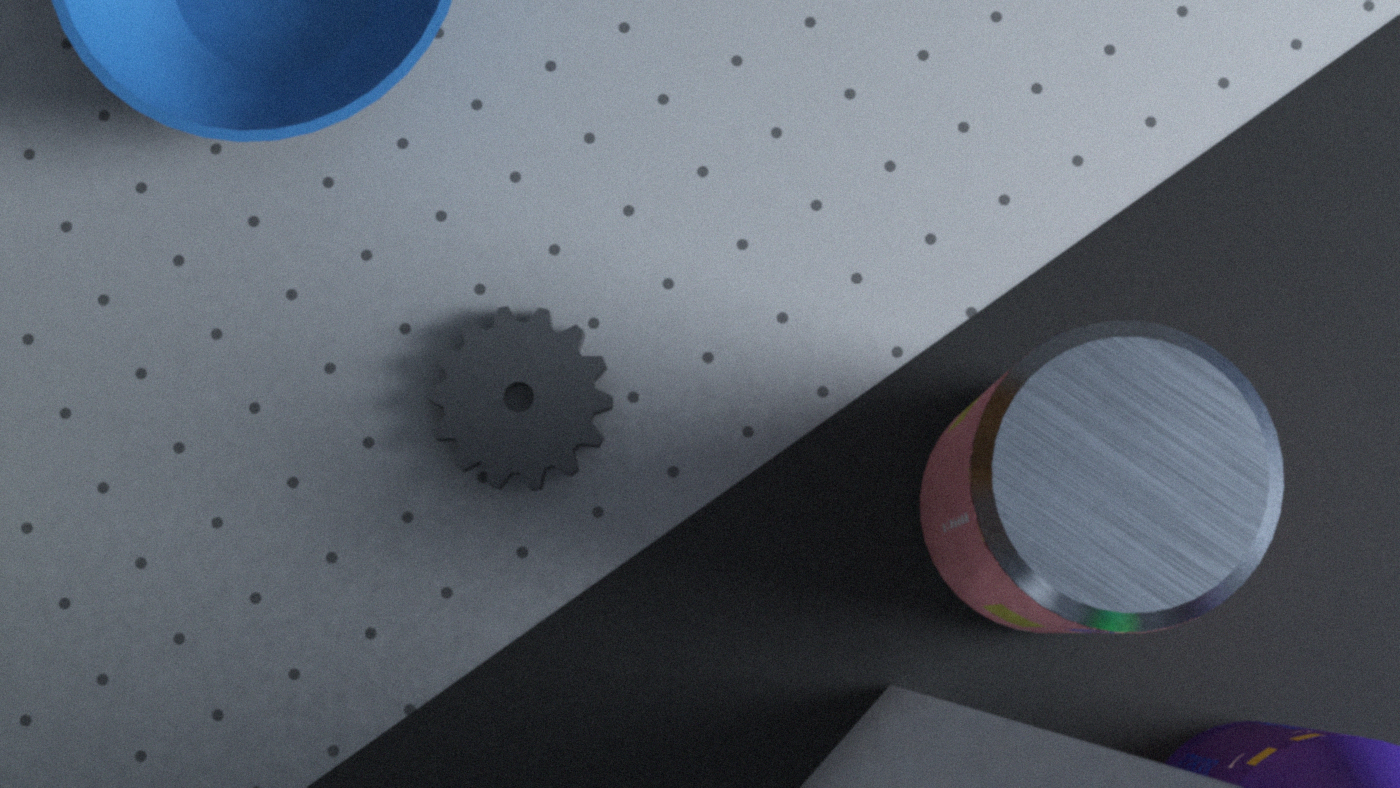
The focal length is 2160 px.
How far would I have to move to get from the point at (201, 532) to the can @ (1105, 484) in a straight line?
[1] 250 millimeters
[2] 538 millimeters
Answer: 1
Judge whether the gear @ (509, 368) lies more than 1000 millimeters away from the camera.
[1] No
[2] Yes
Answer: 1
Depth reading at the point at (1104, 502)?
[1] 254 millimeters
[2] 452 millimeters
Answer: 2
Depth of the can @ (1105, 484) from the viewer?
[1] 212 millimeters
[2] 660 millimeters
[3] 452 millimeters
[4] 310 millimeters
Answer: 3
